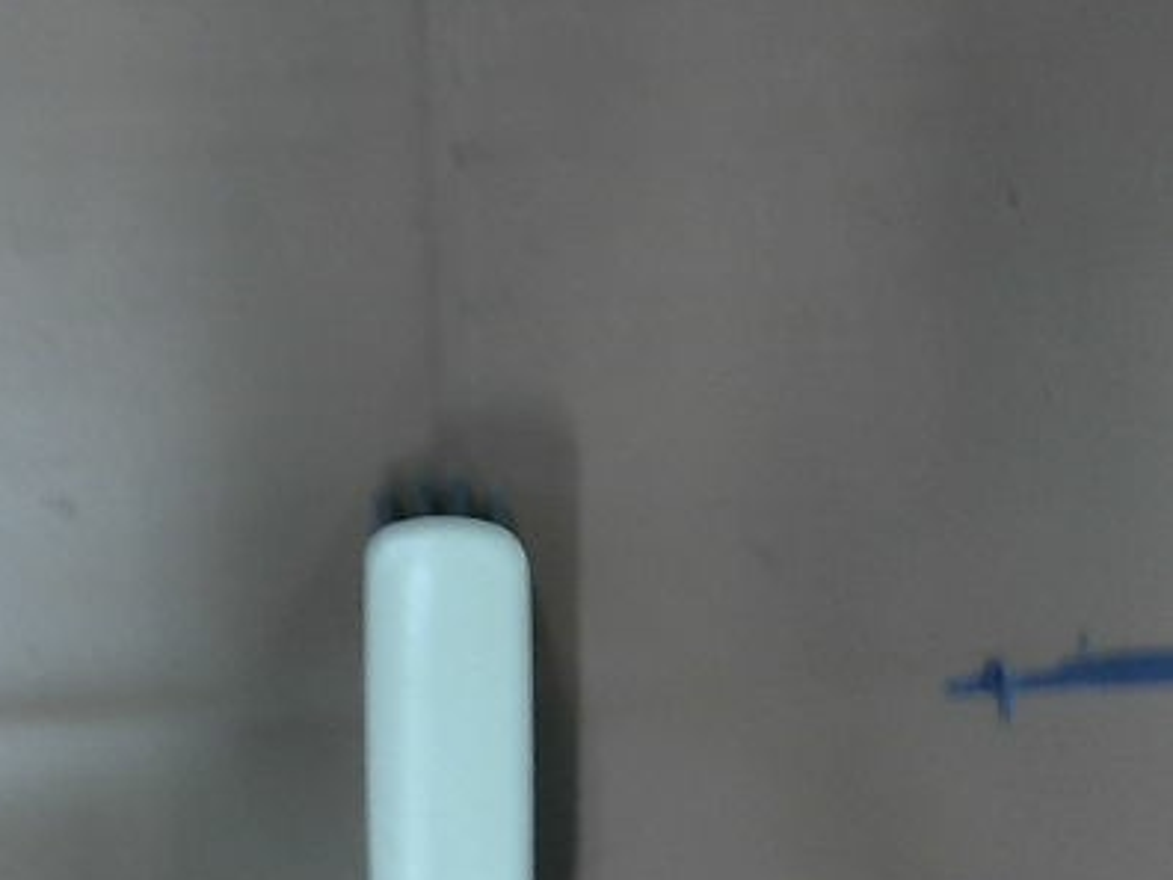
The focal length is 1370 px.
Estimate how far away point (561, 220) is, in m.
0.393
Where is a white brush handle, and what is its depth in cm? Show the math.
Location: (448, 579)
Endpoints: (371, 834), (531, 834)
Size in the image = 531 - 371 = 160 px
Physical size ≈ 4.0 cm
Distance from the camera = focal length × physical size / size in the image = 1370 × 4.0 / 160 = 34.2 cm
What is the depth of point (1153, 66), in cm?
39.4
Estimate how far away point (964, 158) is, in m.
0.395
